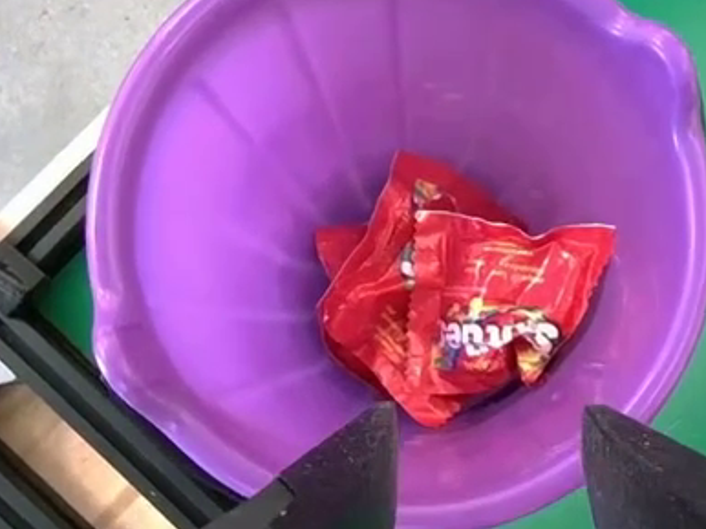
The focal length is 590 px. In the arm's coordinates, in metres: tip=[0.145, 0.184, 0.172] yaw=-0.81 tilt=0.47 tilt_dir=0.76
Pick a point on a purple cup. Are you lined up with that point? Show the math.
Purple cup: at (529, 85)
Where the gripper would land: (468, 414)
Offset right in the image ≈ 0.020 m
Offset up in the image ≈ 0.109 m
Image right, in the arm's axes = (cos(yaw), sin(yaw)) = (cos(-0.81), sin(-0.81)) = (0.689, -0.724)
Image up, in the arm's axes = (-sin(yaw), cos(yaw)) = (0.724, 0.689)
Move = offset right × image right + offset up × image up = 0.020 × (0.689, -0.724) + 0.109 × (0.724, 0.689) = (0.093, 0.061) m
Goal = tip + move = (0.145, 0.184) + (0.093, 0.061) = (0.238, 0.245) m
Distance to move = √(0.093² + 0.061²) = 0.111 m
Lined up (within 0.02 m)? 0.111 ≥ 0.02, so no
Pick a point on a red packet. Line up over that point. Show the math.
Red packet: at (503, 286)
Where the gripper would land: (468, 414)
Offset right in the image ≈ 0.013 m
Offset up in the image ≈ 0.046 m
Image right, in the arm's axes = (cos(yaw), sin(yaw)) = (cos(-0.81), sin(-0.81)) = (0.689, -0.724)
Image up, in the arm's axes = (-sin(yaw), cos(yaw)) = (0.724, 0.689)
Move = offset right × image right + offset up × image up = 0.013 × (0.689, -0.724) + 0.046 × (0.724, 0.689) = (0.042, 0.022) m
Goal = tip + move = (0.145, 0.184) + (0.042, 0.022) = (0.187, 0.206) m
Distance to move = √(0.042² + 0.022²) = 0.047 m
Lined up to begin with (within 0.02 m)? 0.047 ≥ 0.02, so no
